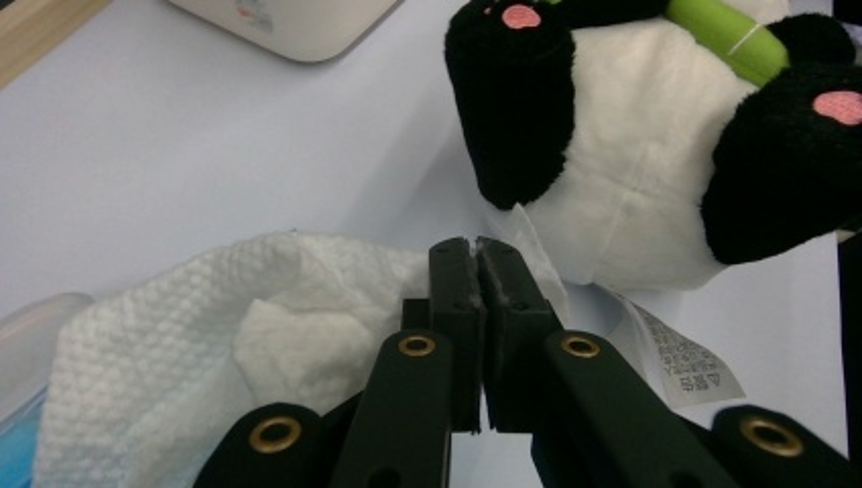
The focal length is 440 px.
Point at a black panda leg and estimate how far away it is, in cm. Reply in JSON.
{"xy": [511, 45], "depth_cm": 15.1}
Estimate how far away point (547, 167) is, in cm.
17.7
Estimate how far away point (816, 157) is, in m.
0.133
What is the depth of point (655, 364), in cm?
22.0
